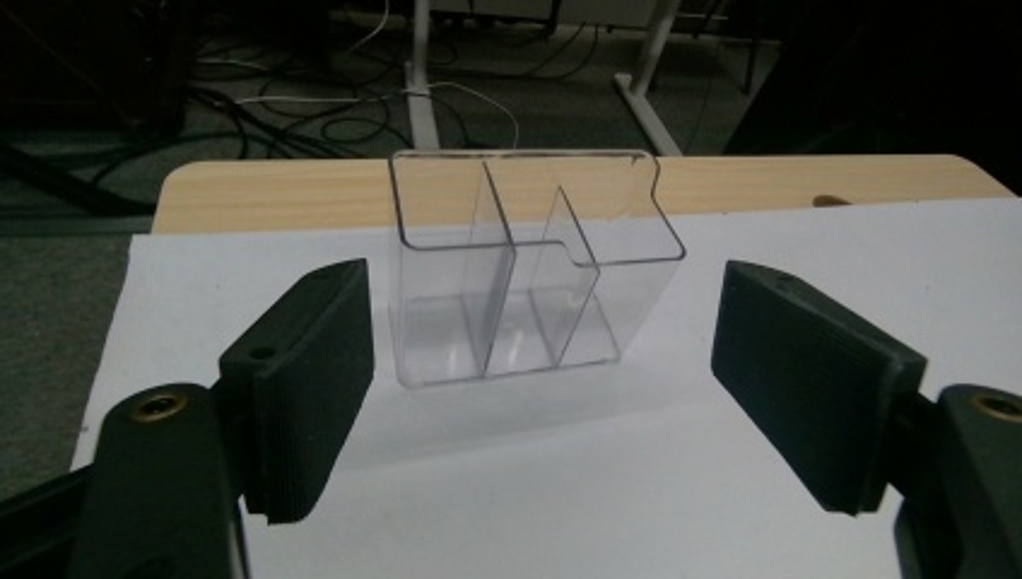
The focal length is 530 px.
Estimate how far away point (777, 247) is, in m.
0.394
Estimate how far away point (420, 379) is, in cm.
26.7
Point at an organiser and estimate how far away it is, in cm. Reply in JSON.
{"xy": [538, 249], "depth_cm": 20.5}
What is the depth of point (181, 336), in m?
0.264
